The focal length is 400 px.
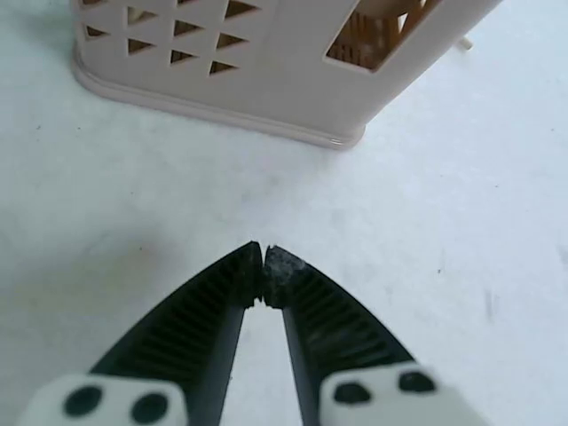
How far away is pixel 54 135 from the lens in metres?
0.175

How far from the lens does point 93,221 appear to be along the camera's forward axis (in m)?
0.166

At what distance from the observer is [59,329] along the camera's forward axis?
148 mm

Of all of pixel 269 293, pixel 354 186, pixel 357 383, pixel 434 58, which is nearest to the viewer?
pixel 357 383

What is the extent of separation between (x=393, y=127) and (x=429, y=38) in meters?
0.104

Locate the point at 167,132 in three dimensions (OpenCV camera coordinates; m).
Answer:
(-0.060, -0.039, 0.192)

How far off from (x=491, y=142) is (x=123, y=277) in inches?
9.41

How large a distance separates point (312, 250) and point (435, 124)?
0.128 m

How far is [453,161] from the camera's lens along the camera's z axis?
0.822 ft

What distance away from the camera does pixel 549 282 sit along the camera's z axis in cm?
23.8

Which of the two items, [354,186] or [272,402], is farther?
[354,186]

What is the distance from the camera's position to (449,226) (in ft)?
0.752

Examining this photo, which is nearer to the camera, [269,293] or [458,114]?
[269,293]

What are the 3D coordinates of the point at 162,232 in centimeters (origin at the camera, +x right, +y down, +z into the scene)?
(-5.7, 0.8, 17.4)

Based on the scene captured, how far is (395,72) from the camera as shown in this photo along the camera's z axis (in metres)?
0.161

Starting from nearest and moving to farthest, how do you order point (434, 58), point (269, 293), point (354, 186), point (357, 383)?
point (357, 383) → point (269, 293) → point (434, 58) → point (354, 186)

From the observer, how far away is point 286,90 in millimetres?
177

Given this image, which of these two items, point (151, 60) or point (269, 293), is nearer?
point (269, 293)

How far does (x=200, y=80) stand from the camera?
0.175 meters

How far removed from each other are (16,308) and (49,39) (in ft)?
0.418

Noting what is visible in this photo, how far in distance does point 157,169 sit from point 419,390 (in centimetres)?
14.9

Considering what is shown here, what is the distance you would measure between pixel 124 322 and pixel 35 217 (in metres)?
0.055

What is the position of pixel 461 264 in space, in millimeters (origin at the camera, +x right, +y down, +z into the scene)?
(93, 28, 222)
